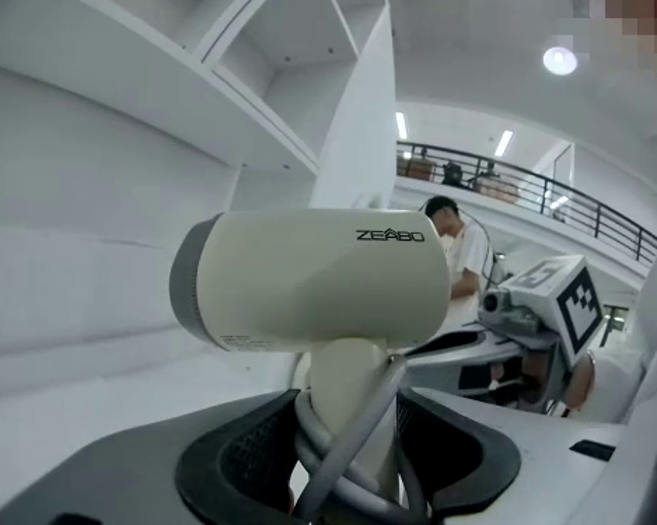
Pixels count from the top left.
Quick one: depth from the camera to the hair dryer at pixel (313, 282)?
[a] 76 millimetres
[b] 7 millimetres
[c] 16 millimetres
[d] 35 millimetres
a
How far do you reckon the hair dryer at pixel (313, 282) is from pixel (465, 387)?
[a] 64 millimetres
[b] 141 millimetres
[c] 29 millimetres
b
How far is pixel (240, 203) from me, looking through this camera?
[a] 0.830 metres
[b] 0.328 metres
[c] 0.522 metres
c
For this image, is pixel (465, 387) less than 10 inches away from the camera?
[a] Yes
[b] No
a
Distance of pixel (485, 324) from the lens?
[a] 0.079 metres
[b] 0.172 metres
b
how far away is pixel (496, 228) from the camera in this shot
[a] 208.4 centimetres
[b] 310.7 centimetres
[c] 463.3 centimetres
b
